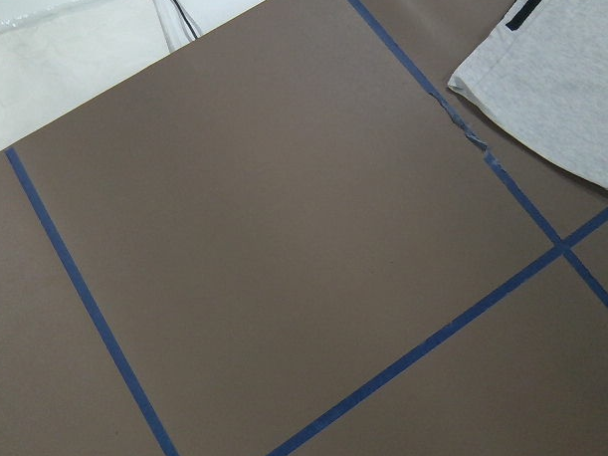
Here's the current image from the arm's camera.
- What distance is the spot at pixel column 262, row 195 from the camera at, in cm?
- Estimated at 46.4 cm.
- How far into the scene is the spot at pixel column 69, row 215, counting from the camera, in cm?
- I'd estimate 46.4 cm.
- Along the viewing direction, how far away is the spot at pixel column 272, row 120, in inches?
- Estimated at 19.1 in.
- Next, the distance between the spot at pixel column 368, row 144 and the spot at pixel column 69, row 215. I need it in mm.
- Best guess: 311 mm.
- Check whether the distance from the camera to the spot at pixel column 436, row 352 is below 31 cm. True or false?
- false
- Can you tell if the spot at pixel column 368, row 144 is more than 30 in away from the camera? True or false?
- false
